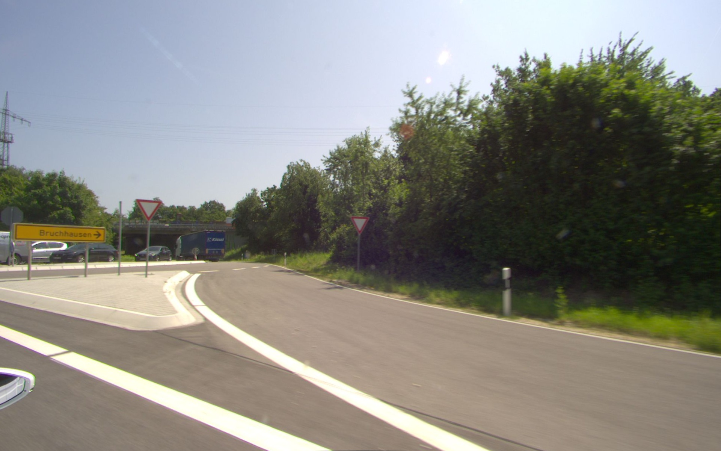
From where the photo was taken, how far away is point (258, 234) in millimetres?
65469

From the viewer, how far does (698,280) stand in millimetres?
9480

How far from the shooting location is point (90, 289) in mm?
9312

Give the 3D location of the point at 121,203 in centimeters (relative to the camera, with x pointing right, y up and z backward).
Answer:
(-898, 106, -1384)

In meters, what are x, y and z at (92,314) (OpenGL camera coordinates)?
(-5.02, -1.48, -6.90)

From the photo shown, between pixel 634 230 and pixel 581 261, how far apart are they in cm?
157

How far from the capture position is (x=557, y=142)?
12.9 m

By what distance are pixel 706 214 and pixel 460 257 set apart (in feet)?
29.9

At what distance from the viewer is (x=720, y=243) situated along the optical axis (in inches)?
351

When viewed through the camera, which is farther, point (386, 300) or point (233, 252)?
point (233, 252)

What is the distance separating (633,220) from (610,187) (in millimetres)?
1071

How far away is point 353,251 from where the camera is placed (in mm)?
25071

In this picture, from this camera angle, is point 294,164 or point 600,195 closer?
point 600,195

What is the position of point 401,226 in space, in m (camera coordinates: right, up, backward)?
(2.06, 0.30, -18.64)

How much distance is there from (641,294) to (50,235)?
17.5 m

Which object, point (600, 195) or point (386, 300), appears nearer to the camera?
point (386, 300)

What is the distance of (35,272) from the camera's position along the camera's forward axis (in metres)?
15.5

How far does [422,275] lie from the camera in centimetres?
1689

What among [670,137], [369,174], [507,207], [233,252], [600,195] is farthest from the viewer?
[233,252]

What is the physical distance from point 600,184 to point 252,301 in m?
10.7

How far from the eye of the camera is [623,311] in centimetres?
817

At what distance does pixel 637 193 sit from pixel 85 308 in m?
13.8

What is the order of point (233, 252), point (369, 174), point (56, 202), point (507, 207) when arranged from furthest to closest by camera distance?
point (233, 252), point (56, 202), point (369, 174), point (507, 207)
